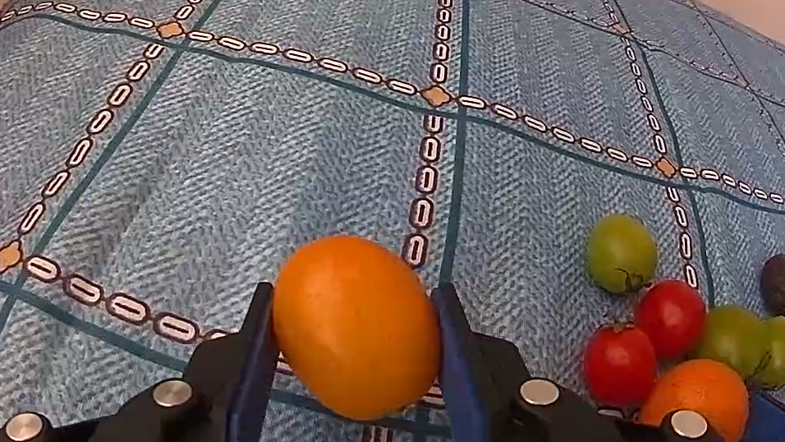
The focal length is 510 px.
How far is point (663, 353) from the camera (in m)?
0.15
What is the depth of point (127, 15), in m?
0.23
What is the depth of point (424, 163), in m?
0.20
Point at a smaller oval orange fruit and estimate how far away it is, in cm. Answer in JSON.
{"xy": [350, 310], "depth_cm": 10.2}
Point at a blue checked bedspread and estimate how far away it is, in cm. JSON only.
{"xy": [245, 69], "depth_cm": 21.3}
